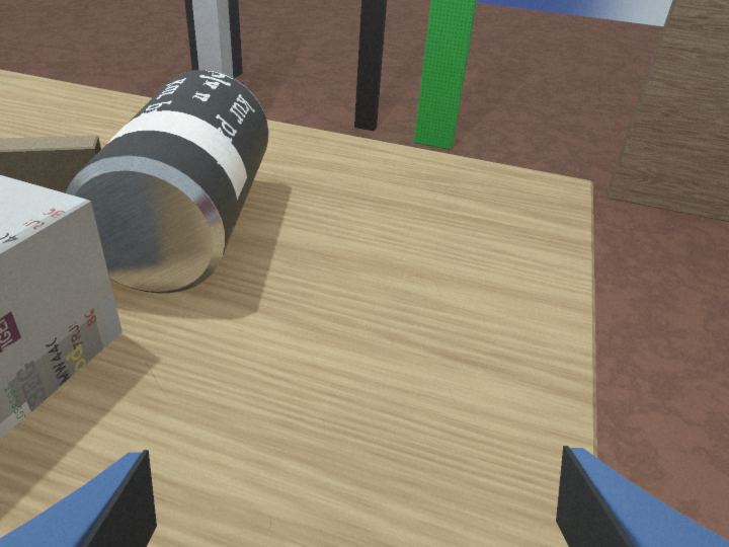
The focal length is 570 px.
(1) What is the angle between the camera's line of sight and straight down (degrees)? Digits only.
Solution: 55
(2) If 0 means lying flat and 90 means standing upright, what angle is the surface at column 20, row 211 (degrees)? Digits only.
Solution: 0
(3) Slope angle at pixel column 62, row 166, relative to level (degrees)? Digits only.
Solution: 90
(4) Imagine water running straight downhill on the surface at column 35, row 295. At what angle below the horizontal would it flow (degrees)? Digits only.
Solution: 90
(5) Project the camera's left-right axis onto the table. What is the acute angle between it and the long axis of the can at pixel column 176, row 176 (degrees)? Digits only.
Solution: 89
